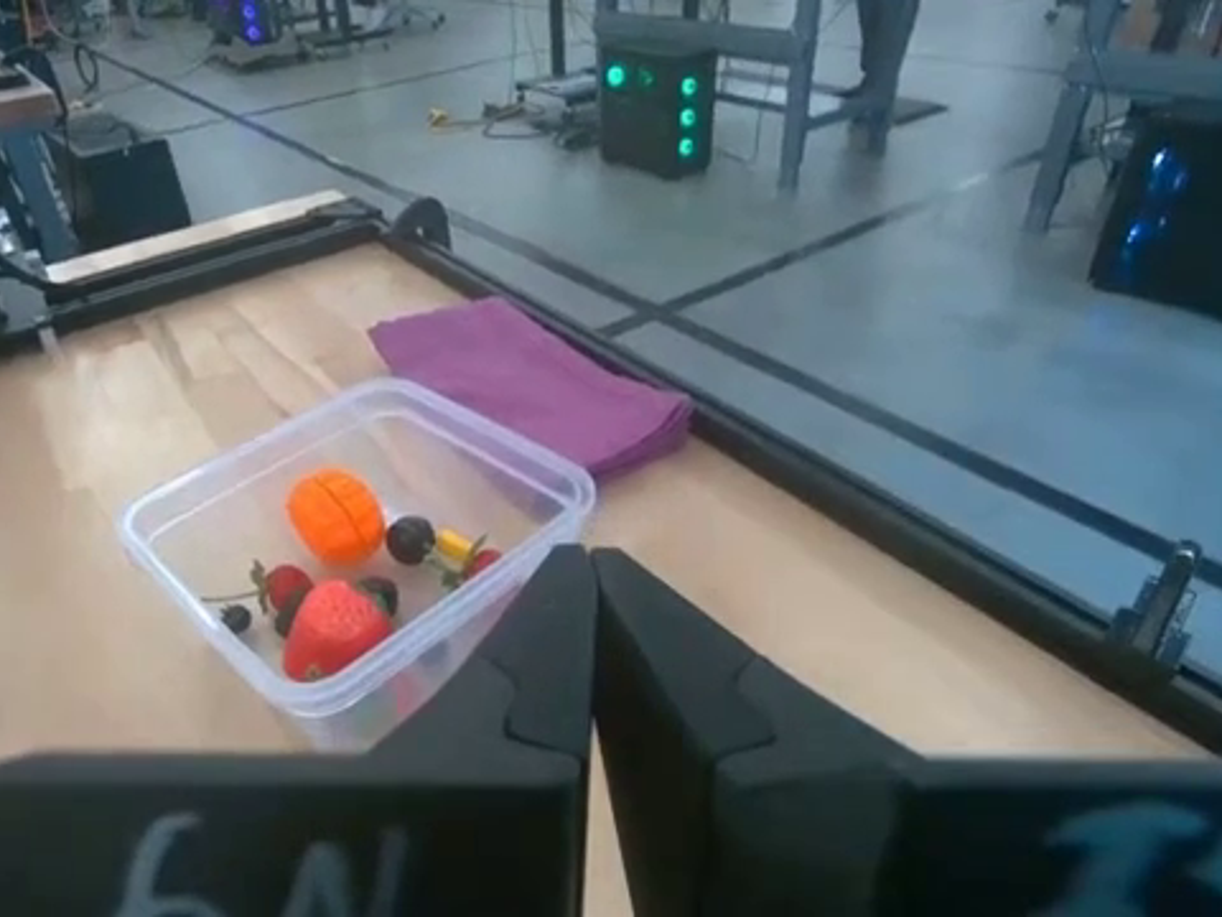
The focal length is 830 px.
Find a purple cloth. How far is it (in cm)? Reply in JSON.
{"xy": [472, 347], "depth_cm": 59.5}
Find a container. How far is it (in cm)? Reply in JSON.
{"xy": [454, 469], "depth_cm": 44.5}
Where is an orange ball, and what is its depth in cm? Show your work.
Location: (334, 513)
Edges: (301, 480), (373, 552)
Size in the image = √((373 - 301)² + (552 - 480)²) = 102 px
Physical size ≈ 5.3 cm
Depth = focal length × physical size / size in the image = 830 × 5.3 / 102 = 43.1 cm
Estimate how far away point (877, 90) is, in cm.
350.2
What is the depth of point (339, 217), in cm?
84.3
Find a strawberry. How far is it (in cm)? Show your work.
Location: (342, 625)
Edges: (282, 659), (370, 598)
Size in the image = √((370 - 282)² + (659 - 598)²) = 107 px
Physical size ≈ 4.5 cm
Depth = focal length × physical size / size in the image = 830 × 4.5 / 107 = 34.9 cm
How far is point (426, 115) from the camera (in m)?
4.545
